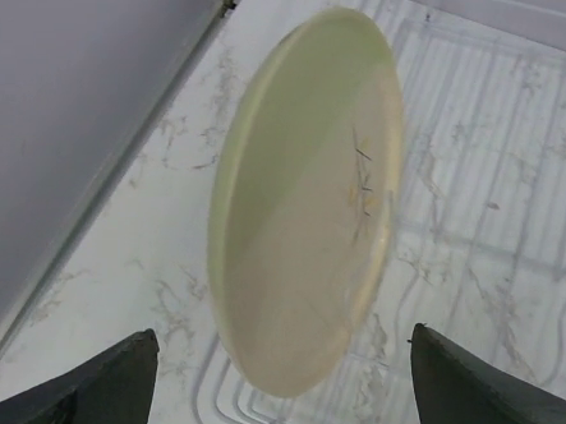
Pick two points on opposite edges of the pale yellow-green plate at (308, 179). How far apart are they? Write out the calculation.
True span ≈ 18.6 cm
Opposite edges: (270, 392), (337, 9)
Span in pixels = √((337 - 270)² + (392 - 9)²) = 389 px
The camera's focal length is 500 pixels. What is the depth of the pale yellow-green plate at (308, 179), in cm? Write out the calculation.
Distance = focal length × true span / span in pixels = 500 × 18.6 / 389 = 23.9 cm
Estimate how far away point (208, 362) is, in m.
0.37
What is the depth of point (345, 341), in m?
0.35
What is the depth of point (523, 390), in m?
0.10
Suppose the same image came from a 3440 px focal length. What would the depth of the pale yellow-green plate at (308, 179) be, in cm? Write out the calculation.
Distance = focal length × true span / span in pixels = 3440 × 18.6 / 389 = 164.5 cm
